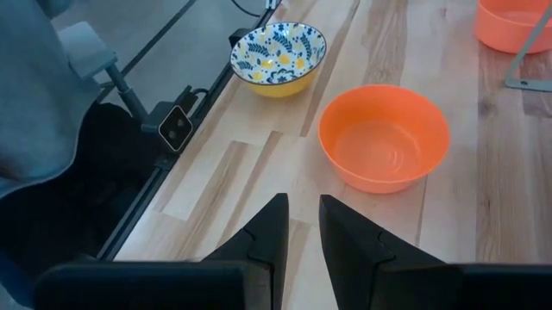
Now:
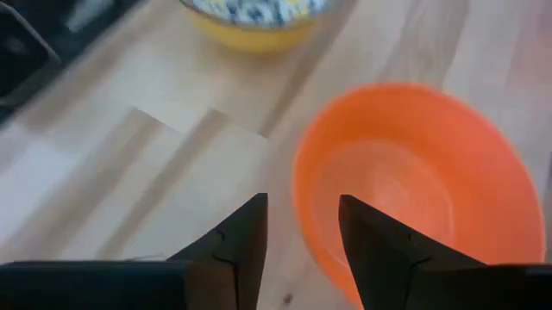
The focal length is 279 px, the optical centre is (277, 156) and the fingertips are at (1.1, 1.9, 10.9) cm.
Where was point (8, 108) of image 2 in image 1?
[177, 155]
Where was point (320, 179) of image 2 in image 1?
[340, 147]
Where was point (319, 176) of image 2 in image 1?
[339, 145]
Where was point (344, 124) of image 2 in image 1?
[343, 114]
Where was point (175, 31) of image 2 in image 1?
[243, 98]
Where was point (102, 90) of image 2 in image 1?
[215, 137]
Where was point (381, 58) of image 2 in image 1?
[358, 81]
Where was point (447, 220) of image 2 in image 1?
[415, 149]
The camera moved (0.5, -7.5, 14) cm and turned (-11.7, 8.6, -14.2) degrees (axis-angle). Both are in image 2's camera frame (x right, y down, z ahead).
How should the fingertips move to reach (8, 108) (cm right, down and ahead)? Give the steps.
Match in image 1: (177, 155)
Lens distortion: small
Corrected for the turn = (177, 155) rotated by (11.7, -8.6, 14.2) degrees = (134, 63)
Disparity in x = 134 − 8 = 126 px
Pixels from centre = 134 − 277 = -143 px
Depth = (focal length × move right − pixels from centre × move ahead) ÷ disparity = (279 × 0.5 − (-143) × 14) ÷ 126 = (139.5 − (-2002)) ÷ 126 = 2141.5 ÷ 126 = 17.0 cm
Right of the camera ≈ -16.6 cm
Down from the camera ≈ -3.0 cm
Offset = (right, down, depth) − fingertips = (-16.6, -3.0, 17.0) − (1.1, 1.9, 10.9) = (-17.7, -4.9, 6.1) cm
Between the fingers? no
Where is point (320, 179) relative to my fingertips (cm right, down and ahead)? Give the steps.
Match in image 1: (340, 147)
Lens distortion: small
Corrected for the turn = (340, 147) rotated by (11.7, -8.6, 14.2) degrees = (306, 101)
Disparity in y = 101 − 179 = -78 px
Pixels from centre = 101 − 156 = -55 px
Depth = (focal length × move down − pixels from centre × move ahead) ÷ disparity = (279 × (-7.5) − (-55) × 14) ÷ (-78) = (-2092.5 − (-770)) ÷ (-78) = -1322.5 ÷ (-78) = 17.0 cm
Right of the camera = (x − centre x) × depth ÷ focal length = (320 − 277) × 17.0 ÷ 279 = 2.6 cm
Down from the camera = (y − centre y) × depth ÷ focal length = (179 − 156) × 17.0 ÷ 279 = 1.4 cm
Offset = (right, down, depth) − fingertips = (2.6, 1.4, 17.0) − (1.1, 1.9, 10.9) = (1.5, -0.5, 6.1) cm
Between the fingers? no
